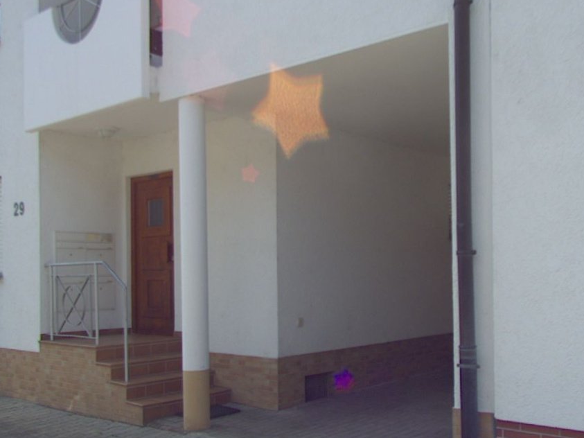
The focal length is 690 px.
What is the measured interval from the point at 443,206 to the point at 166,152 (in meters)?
4.09

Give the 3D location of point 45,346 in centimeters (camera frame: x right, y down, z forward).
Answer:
(-288, 144, 798)

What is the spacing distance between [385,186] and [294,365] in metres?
2.78

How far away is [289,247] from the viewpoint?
7.47 meters

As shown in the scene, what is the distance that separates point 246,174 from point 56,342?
306cm

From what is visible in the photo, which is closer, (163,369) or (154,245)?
(163,369)

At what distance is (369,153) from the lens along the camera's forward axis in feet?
28.8

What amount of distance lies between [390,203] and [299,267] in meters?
2.06

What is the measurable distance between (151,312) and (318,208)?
265cm

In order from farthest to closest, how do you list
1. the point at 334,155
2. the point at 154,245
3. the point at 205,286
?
the point at 154,245, the point at 334,155, the point at 205,286

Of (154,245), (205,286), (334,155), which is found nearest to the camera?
(205,286)

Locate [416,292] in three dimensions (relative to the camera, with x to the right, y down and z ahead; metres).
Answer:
(1.69, 0.98, 9.40)

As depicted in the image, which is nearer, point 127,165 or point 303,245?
point 303,245

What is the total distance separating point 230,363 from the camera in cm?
765

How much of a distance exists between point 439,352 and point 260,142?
4.28 m

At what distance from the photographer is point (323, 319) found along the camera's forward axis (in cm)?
780

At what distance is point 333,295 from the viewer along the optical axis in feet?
26.3

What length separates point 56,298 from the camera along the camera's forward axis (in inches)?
328

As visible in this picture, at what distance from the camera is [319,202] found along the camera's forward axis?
790 cm

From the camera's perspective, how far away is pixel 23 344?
834 centimetres

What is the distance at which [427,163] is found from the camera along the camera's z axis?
388 inches

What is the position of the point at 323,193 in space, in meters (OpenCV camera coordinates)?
(0.36, -0.27, 7.97)

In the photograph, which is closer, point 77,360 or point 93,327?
point 77,360
